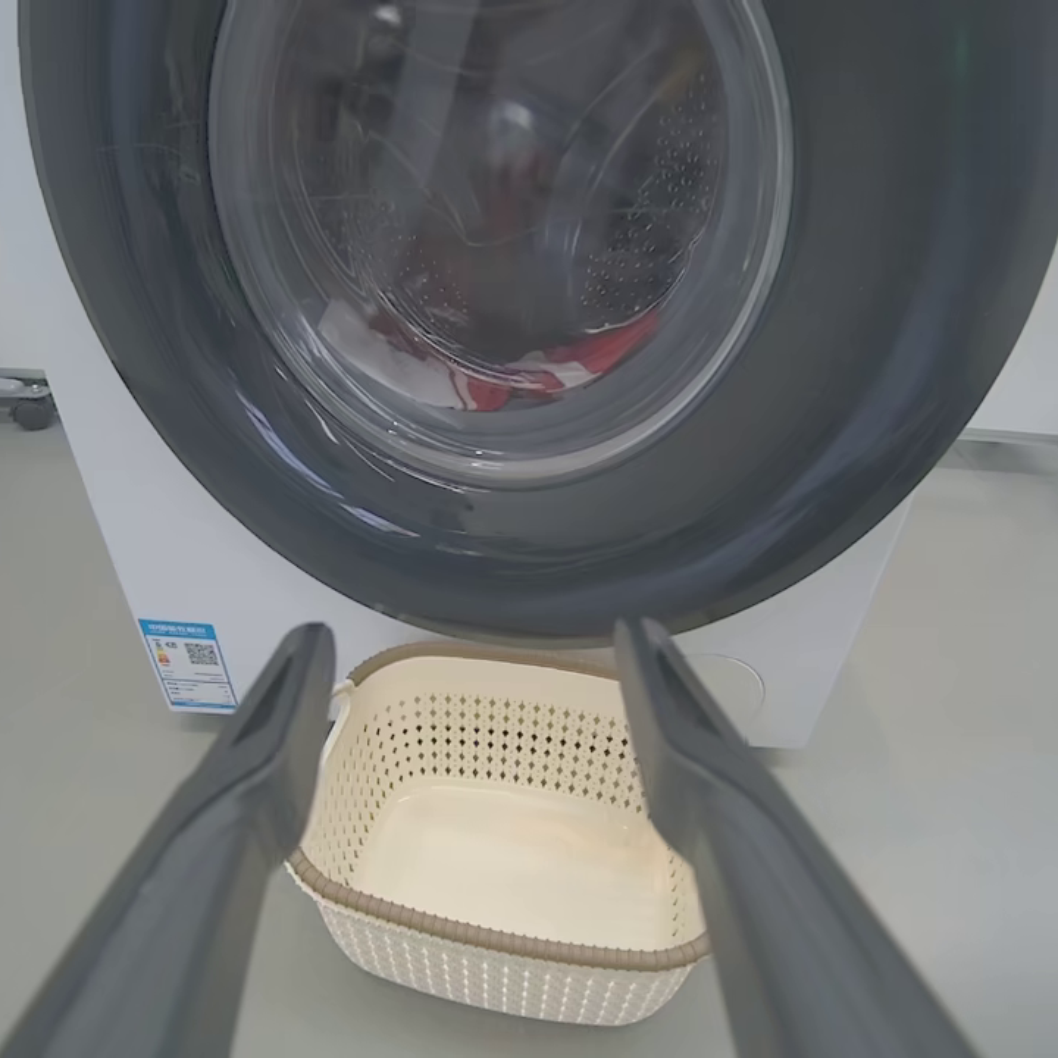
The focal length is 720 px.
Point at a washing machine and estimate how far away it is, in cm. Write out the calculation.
Position in the image: (531, 284)
Edges: (49, 373), (995, 373)
Apparent size = 995 - 49 = 946 px
Real size ≈ 53.1 cm
Distance = focal length × real size / apparent size = 720 × 53.1 / 946 = 40.4 cm
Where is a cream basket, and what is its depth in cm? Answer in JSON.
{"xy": [485, 869], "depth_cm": 55.1}
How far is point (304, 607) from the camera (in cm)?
55.5
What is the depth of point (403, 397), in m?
0.479
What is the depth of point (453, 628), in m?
0.444
